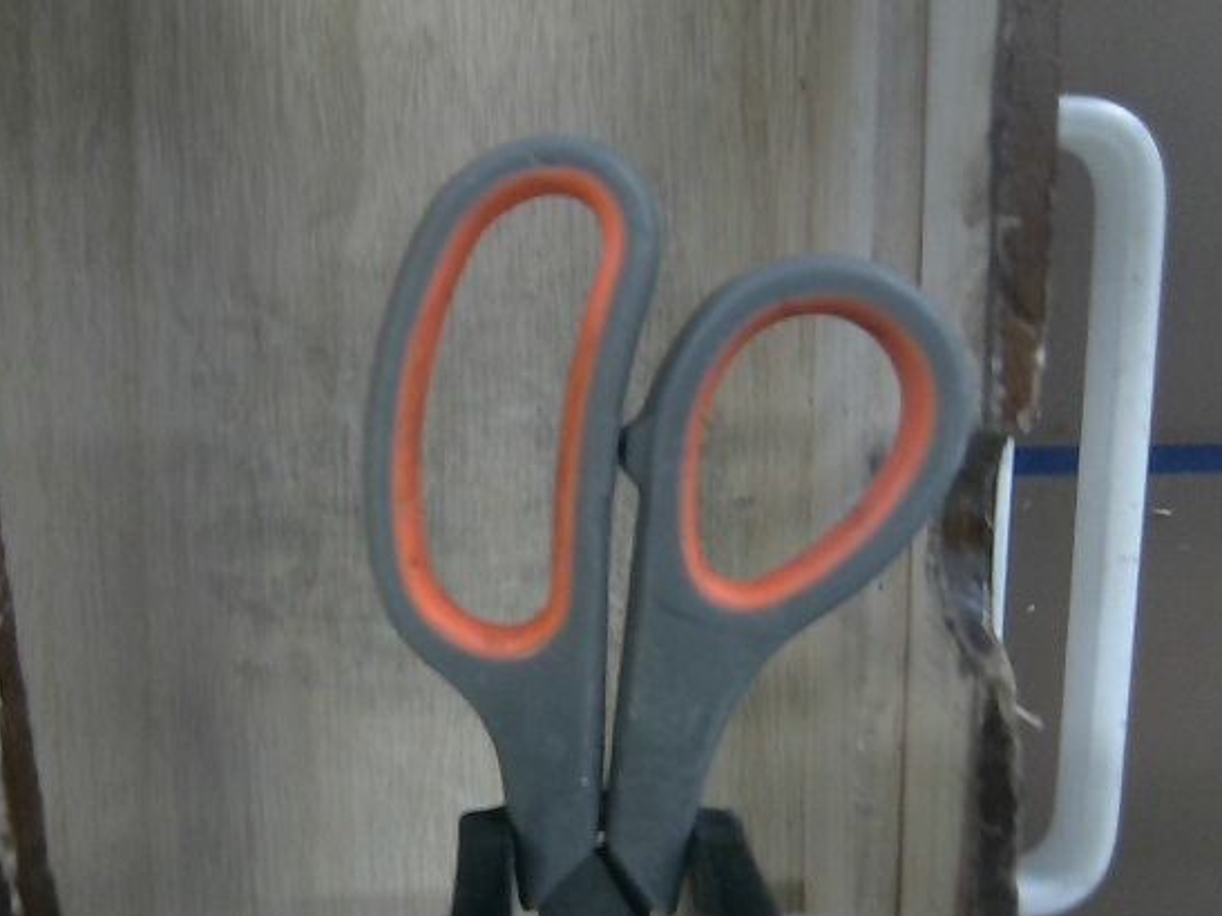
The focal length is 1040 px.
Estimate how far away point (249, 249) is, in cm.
23.3
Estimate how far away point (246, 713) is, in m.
0.251
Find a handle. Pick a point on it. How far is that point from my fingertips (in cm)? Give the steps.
Where the fingertips would meet: at (597, 877), depth: about 16.0 cm
Handle: at (1100, 132), depth: about 19.9 cm
Ahead = object depth - fingertip depth = 19.9 - 16.0 = 3.9 cm
Right of the fingertips: about 10.0 cm
Down from the fingertips: about -12.9 cm
Distance = sqrt(ahead^2 + right^2 + down^2) = sqrt(3.9^2 + 10.0^2 + (-12.9)^2) = 16.8 cm
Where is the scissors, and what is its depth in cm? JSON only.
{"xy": [602, 841], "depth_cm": 15.0}
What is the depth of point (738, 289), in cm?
13.9
